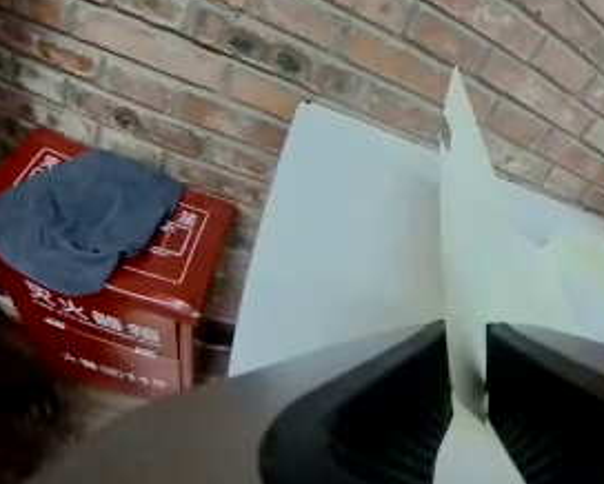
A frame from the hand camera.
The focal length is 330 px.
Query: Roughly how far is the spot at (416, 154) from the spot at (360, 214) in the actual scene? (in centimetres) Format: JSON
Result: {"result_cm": 17.6}
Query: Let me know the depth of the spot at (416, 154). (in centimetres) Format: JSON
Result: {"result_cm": 45.7}
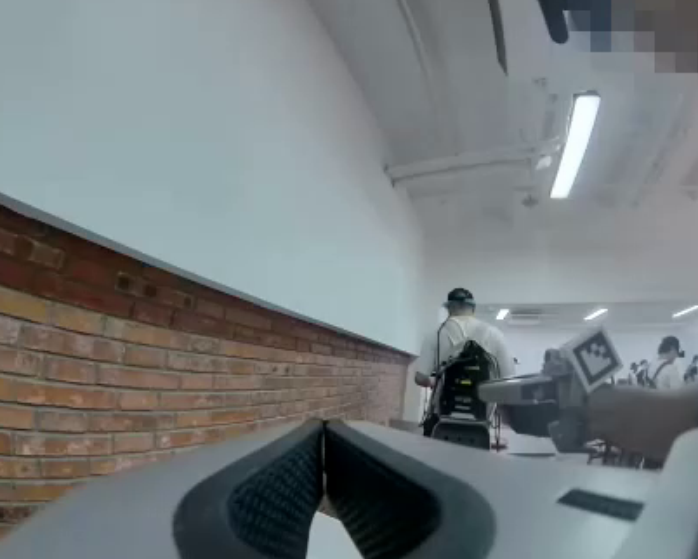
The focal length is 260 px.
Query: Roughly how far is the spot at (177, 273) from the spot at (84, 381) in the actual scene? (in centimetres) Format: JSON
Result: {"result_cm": 35.0}
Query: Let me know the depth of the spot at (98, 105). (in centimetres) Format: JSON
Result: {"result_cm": 32.8}
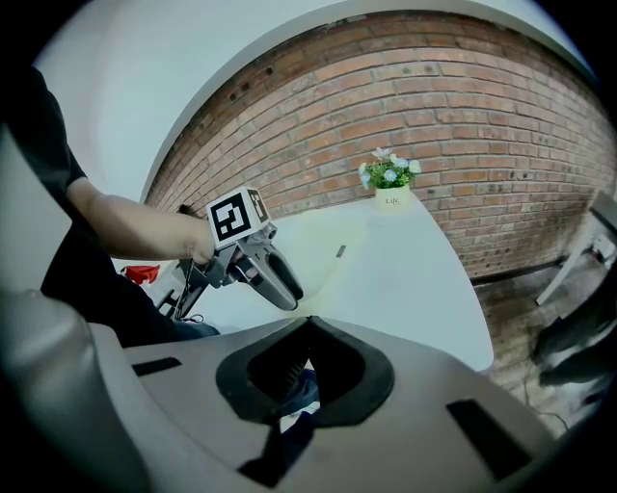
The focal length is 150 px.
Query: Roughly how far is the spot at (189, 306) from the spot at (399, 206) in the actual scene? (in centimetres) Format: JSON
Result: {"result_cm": 111.8}
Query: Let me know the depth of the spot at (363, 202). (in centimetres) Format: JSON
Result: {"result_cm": 57.0}
